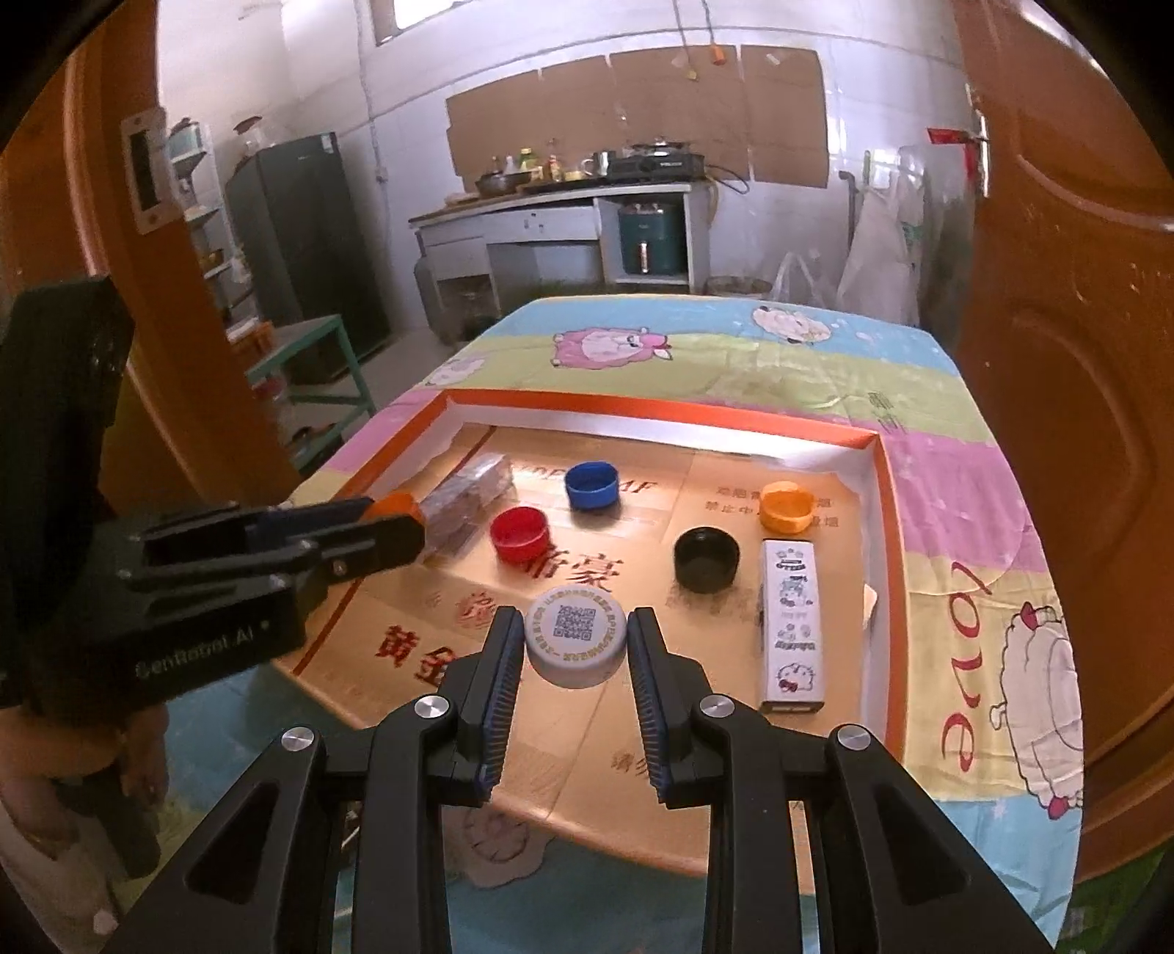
Please state where the QR code is relative to the camera as three numbers (x, y, z) in millimeters, using axes x forward, y left, z up.
(120, 1, -36)

